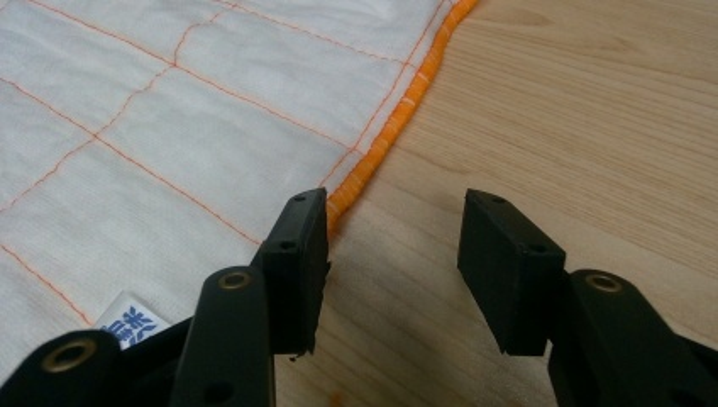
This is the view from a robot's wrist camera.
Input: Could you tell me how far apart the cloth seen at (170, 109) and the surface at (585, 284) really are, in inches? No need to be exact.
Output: Roughly 6 in in a straight line.
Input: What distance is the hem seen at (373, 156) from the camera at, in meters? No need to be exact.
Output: Around 0.13 m.
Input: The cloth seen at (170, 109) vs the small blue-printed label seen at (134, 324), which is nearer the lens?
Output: Closer: the small blue-printed label
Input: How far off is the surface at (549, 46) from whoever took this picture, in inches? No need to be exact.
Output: Estimated at 6 in.
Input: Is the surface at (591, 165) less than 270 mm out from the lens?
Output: yes
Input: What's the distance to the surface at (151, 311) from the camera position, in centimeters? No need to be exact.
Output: Around 11 cm.
